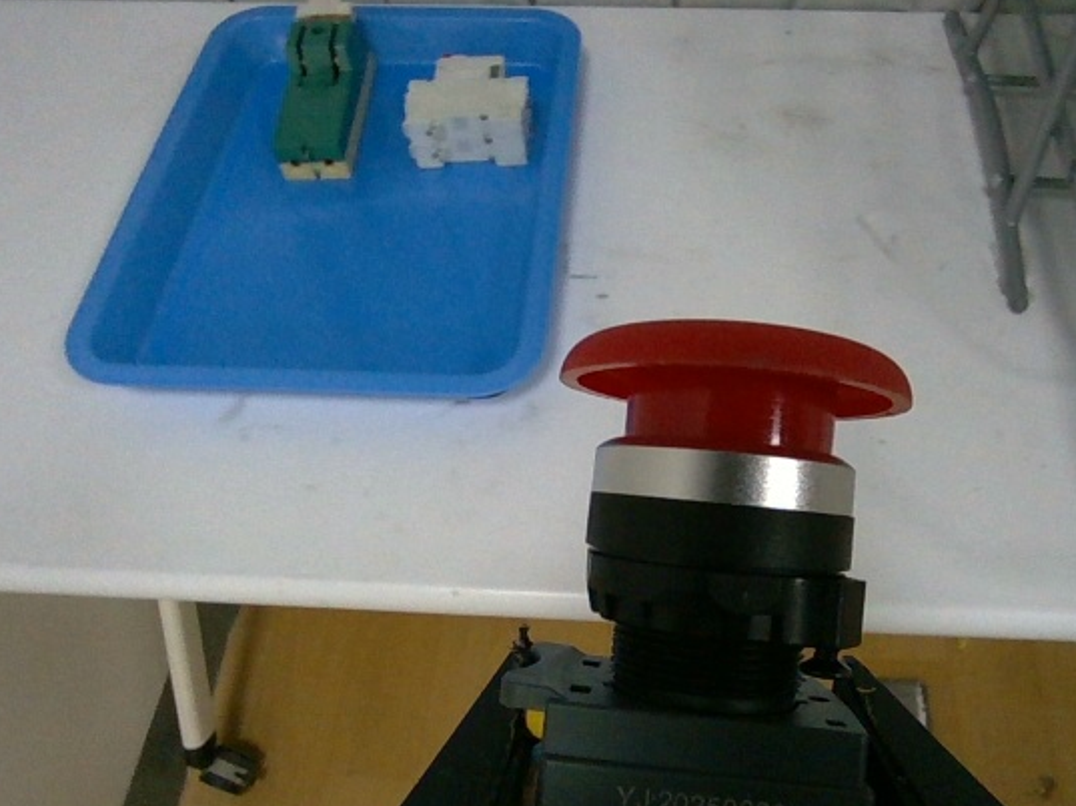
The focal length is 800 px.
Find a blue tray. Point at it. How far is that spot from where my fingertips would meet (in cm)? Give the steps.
Where the fingertips would meet: pixel (672, 651), depth ≈ 10.2 cm
Blue tray: pixel (399, 279), depth ≈ 48.8 cm
Forward = object depth - fingertip depth = 48.8 - 10.2 = 38.6 cm
Right of the fingertips ≈ -13.3 cm
Down from the fingertips ≈ -14.5 cm
Straight-line distance = sqrt(forward^2 + right^2 + down^2) = sqrt(38.6^2 + (-13.3)^2 + (-14.5)^2) = 43.3 cm
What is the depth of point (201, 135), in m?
0.52
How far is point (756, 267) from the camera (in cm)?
48.9
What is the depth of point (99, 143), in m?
0.56
